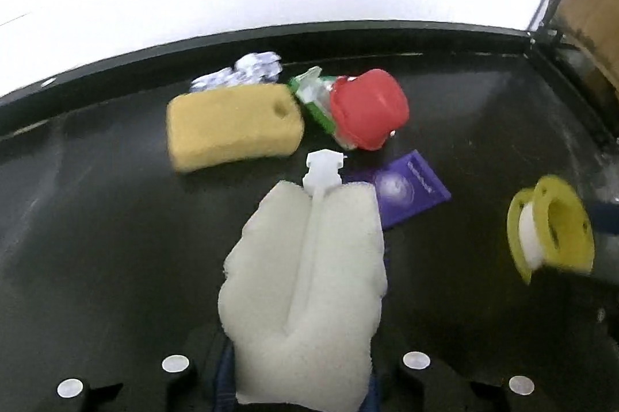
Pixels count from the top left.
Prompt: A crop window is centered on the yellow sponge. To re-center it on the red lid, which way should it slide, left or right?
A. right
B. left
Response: A. right

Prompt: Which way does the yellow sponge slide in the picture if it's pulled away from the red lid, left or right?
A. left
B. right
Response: A. left

